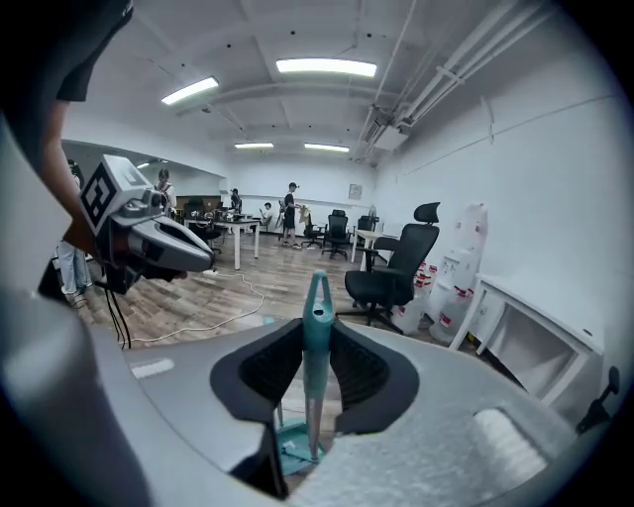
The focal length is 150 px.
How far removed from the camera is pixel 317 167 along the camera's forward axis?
4.85m

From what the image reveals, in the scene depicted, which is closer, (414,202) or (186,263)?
(186,263)

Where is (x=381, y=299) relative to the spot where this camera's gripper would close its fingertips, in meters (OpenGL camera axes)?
(0.484, -0.305, -0.912)

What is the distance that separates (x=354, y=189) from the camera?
16.316 feet

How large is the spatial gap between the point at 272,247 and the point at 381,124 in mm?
3734

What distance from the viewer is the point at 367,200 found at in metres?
5.04

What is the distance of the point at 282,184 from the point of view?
5.06m

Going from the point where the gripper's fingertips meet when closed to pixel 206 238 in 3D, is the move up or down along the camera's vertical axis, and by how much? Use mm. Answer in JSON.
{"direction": "up", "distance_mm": 280}

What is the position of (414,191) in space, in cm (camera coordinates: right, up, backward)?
(185.2, 112.2, -243.6)

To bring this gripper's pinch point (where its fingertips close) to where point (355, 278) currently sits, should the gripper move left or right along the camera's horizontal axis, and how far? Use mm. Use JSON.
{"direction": "right", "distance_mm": 347}

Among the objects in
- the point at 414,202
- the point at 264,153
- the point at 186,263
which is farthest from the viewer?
the point at 264,153

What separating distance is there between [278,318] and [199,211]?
255.8 centimetres

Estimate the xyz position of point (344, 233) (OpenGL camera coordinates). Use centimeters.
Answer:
(69.2, 44.3, -371.3)

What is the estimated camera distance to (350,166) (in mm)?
4770

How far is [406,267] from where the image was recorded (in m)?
1.13

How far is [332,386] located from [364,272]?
1.02m

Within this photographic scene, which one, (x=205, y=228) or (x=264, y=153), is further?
(x=264, y=153)

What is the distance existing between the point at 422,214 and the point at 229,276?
244.0 centimetres

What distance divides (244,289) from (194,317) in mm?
684

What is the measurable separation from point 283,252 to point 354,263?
166.0cm

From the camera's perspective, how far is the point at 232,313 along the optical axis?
4.133 ft

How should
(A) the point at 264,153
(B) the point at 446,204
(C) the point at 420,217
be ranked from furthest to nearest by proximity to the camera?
(A) the point at 264,153 > (B) the point at 446,204 > (C) the point at 420,217

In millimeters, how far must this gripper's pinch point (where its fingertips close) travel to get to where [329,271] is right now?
2564

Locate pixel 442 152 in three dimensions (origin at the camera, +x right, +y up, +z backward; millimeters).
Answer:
(1884, 1484, -1605)

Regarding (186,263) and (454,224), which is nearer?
(186,263)

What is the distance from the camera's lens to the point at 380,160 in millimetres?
4319

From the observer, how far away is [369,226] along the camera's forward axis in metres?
4.45
